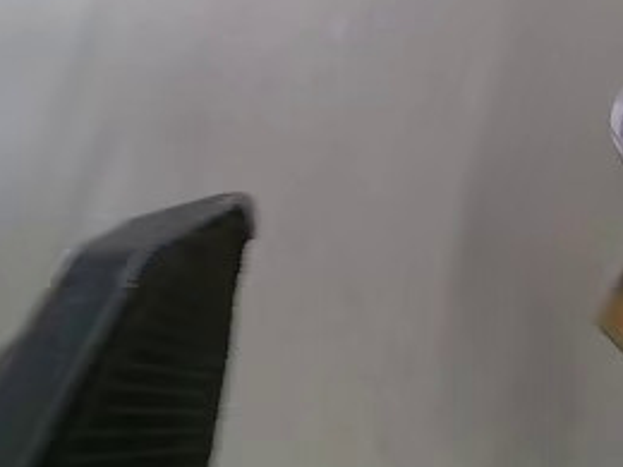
(1) Give the 3D distance separating the spot at (x=461, y=147) and the spot at (x=73, y=439). Tell me briefly.
Solution: Approximately 107 mm.
(2) what depth is the spot at (x=180, y=231) at
Tell me briefly.
Solution: The camera is 84 mm from the spot at (x=180, y=231).
(3) Out of the spot at (x=511, y=17) and the spot at (x=339, y=101), which one is the farther away? Tell me briefly.
Solution: Looks like the spot at (x=339, y=101).
